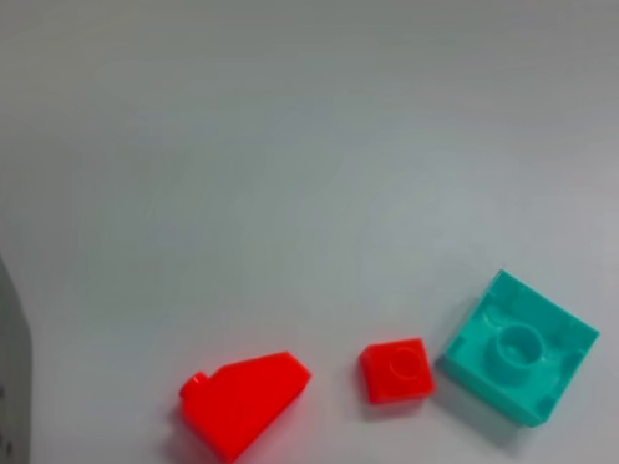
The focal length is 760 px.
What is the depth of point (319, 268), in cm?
23.1
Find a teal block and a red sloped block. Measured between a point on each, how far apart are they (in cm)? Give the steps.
Teal block: pixel (513, 348), depth ≈ 21.8 cm
Red sloped block: pixel (244, 402), depth ≈ 20.2 cm
Gap across the image ≈ 7.9 cm
Depth gap = 21.8 − 20.2 = 1.6 cm
Straight-line distance = √(gap across the image² + depth gap²) = √(7.9² + 1.6²) = 8.1 cm
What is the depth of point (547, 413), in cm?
20.8
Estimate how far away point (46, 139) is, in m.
0.24
